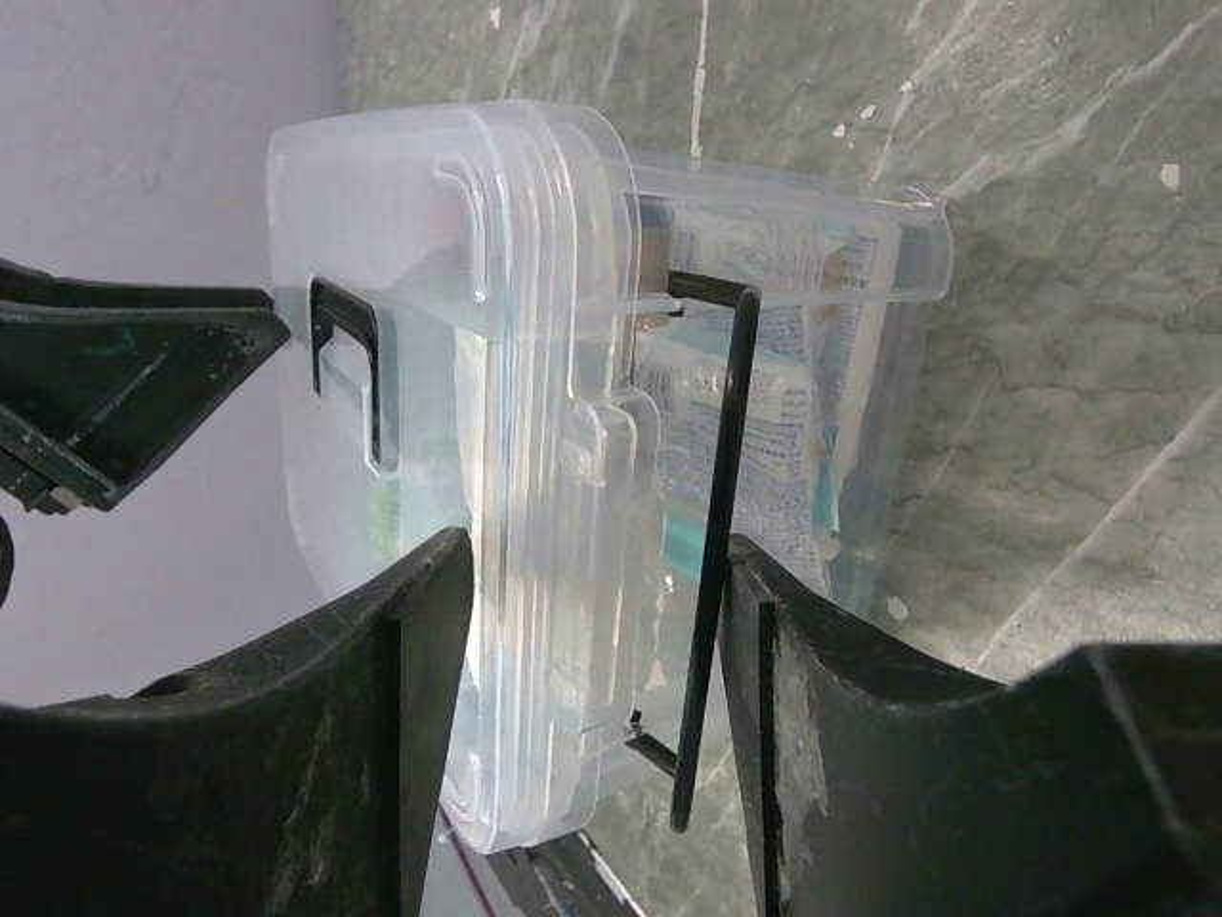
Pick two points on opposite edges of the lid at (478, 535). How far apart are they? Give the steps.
True span ≈ 15.7 cm
Opposite edges: (449, 105), (499, 847)
Apparent span = sqrt((499 - 449)^2 + (847 - 105)^2) = 744 px
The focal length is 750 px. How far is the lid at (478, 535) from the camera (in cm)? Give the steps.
Depth = focal length * true span / apparent span = 750 * 15.7 / 744 = 15.8 cm
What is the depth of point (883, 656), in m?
0.081
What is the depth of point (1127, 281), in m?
0.166
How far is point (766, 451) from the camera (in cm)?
20.4
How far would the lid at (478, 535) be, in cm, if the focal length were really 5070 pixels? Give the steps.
Depth = focal length * true span / apparent span = 5070 * 15.7 / 744 = 107.0 cm
